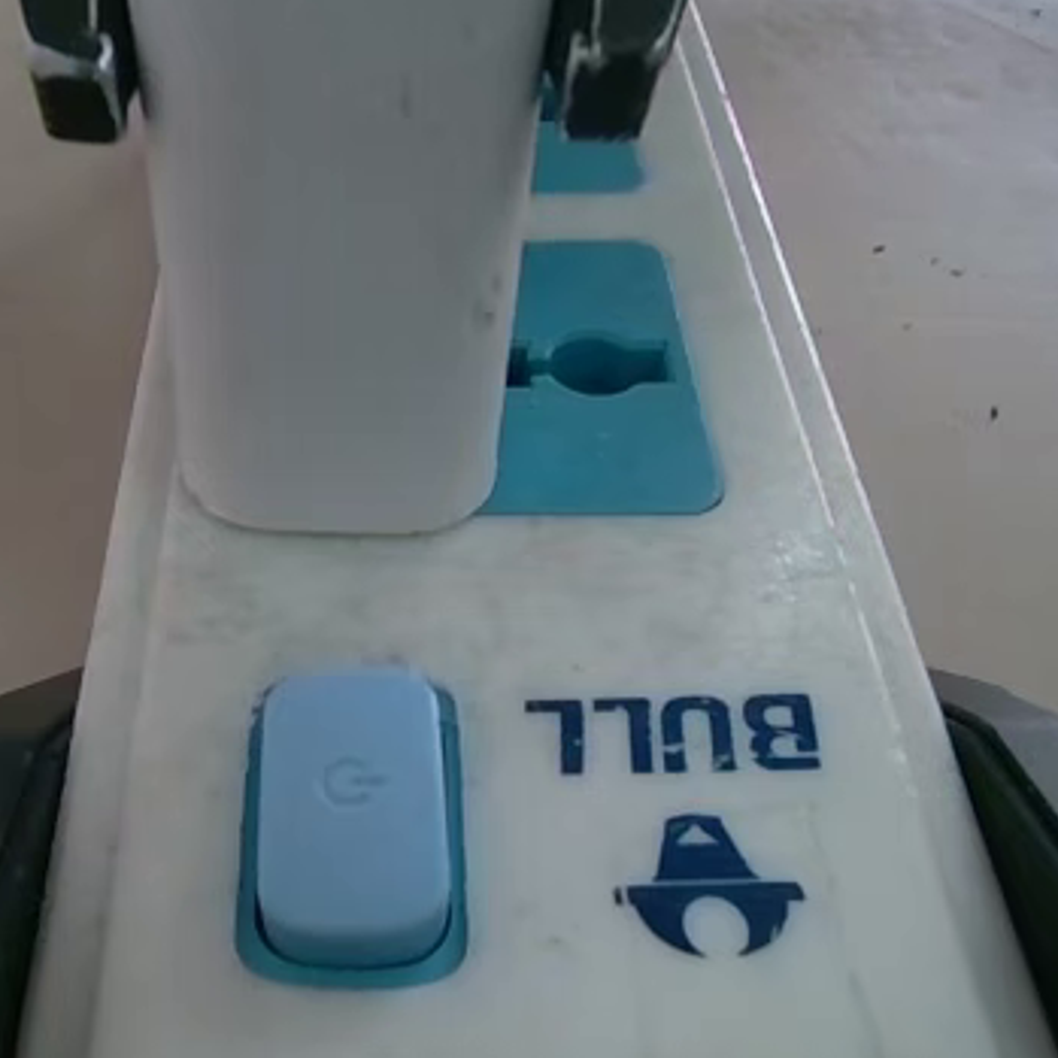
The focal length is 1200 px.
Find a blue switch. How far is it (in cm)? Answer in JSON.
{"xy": [350, 862], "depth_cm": 6.9}
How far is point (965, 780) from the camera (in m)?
0.080
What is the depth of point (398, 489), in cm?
8.7
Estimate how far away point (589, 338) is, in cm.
10.2
